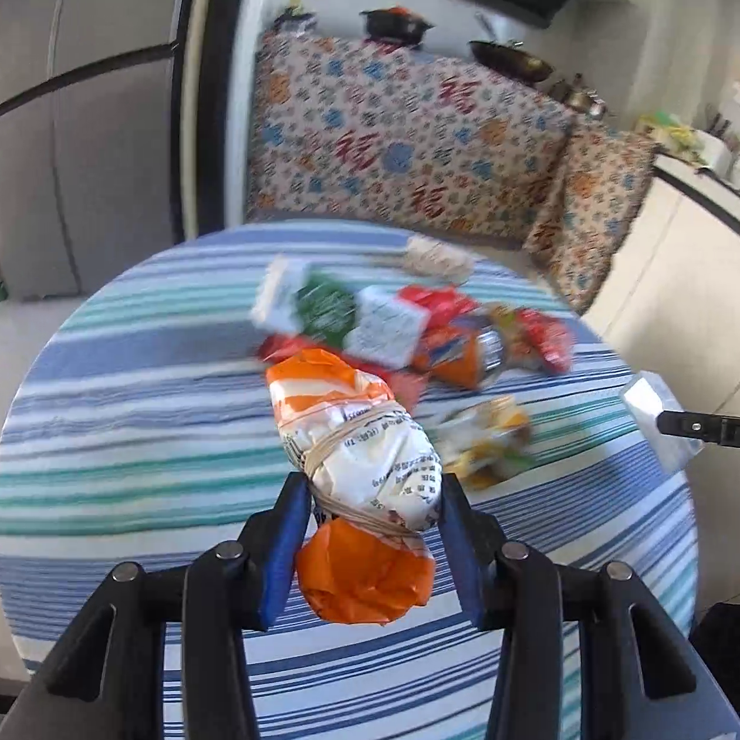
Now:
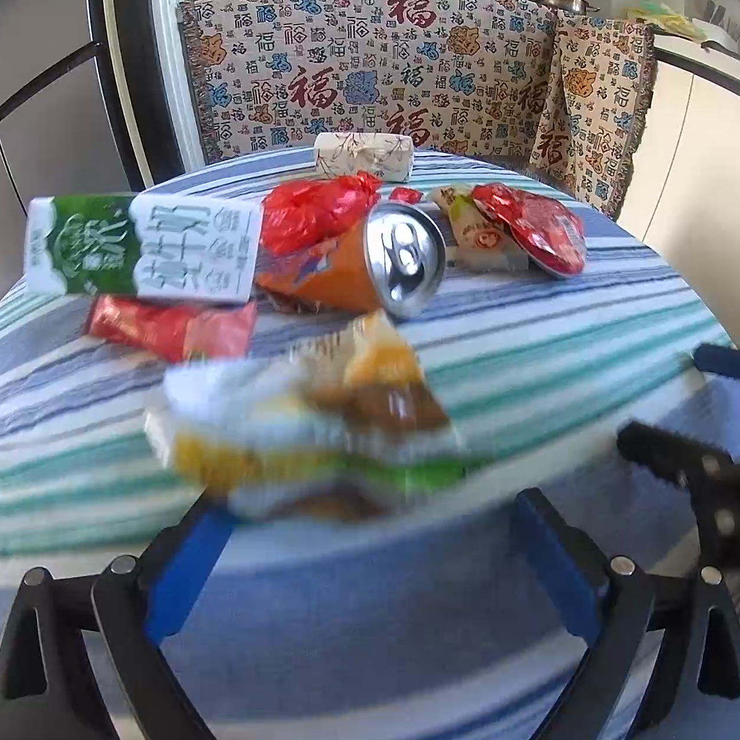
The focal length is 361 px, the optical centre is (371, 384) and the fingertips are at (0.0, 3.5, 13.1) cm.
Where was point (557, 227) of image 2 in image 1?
[558, 343]
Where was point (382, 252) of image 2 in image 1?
[481, 356]
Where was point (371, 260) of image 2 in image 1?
[477, 360]
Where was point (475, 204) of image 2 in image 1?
[515, 323]
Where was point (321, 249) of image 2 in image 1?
[434, 340]
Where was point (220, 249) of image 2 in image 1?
[400, 335]
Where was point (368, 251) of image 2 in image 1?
[477, 355]
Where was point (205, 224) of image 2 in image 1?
[396, 319]
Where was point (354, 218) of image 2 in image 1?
[447, 320]
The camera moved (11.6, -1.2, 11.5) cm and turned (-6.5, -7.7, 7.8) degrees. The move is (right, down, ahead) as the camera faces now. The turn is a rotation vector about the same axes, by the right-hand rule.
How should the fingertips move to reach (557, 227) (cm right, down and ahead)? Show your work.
Same point in image 1: (558, 343)
Lens distortion: too large to triangulate
Depth ≈ 18.2 cm
Right of the camera ≈ 11.2 cm
Down from the camera ≈ -9.5 cm
From the fingertips = (right, down, depth) - fingertips = (11.2, -9.5, 18.2) - (0.0, 3.5, 13.1) = (11.2, -13.0, 5.1) cm
Would the fingertips close on that exact spot? no
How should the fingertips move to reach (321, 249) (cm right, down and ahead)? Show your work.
Same point in image 1: (434, 340)
Lens distortion: small
With the camera's turn undone = (434, 340) rotated by (6.5, 7.7, -7.8) degrees = (478, 283)
Disparity in x = 478 - 321 = 157 px
Pixels from centre = 478 - 371 = 107 px
Depth = (focal length × move right - pixels from centre × move ahead) / disparity = (361 × 11.6 - 107 × 11.5) / 157 = (4187.6 - 1230.5) / 157 = 2957.1 / 157 = 18.8 cm
Right of the camera ≈ -2.8 cm
Down from the camera ≈ -7.5 cm
From the fingertips = (right, down, depth) - fingertips = (-2.8, -7.5, 18.8) - (0.0, 3.5, 13.1) = (-2.8, -11.0, 5.7) cm
Would the fingertips close on that exact spot? no
